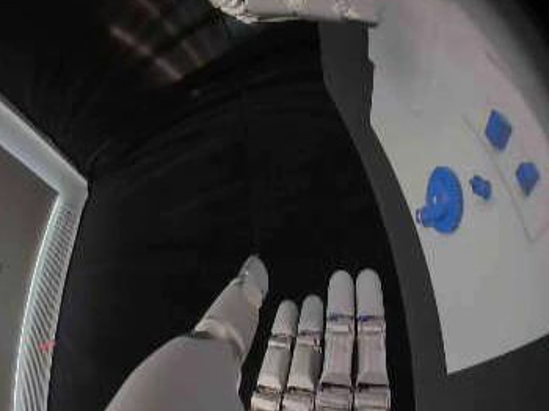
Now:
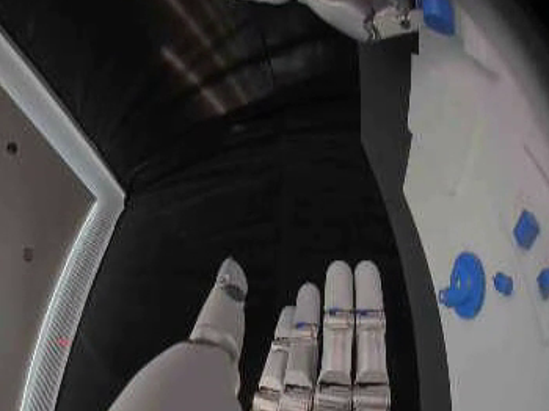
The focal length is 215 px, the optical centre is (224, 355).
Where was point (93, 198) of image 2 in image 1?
[55, 193]
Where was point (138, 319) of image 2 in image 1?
[116, 304]
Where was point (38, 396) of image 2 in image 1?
[28, 407]
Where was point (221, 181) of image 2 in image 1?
[184, 148]
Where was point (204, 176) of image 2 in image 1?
[166, 146]
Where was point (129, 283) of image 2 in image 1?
[102, 270]
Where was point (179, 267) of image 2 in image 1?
[151, 242]
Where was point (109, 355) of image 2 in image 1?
[91, 347]
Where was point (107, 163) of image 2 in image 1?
[65, 155]
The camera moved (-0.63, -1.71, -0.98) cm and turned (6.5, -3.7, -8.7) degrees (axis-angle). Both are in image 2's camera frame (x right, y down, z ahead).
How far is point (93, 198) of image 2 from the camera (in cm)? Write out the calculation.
Same point in image 1: (55, 193)
Lens distortion: too large to triangulate
Depth by eye ~ 135.1 cm
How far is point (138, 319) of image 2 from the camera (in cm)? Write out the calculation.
Same point in image 1: (116, 304)
Lens distortion: too large to triangulate
Depth by eye ~ 109.4 cm
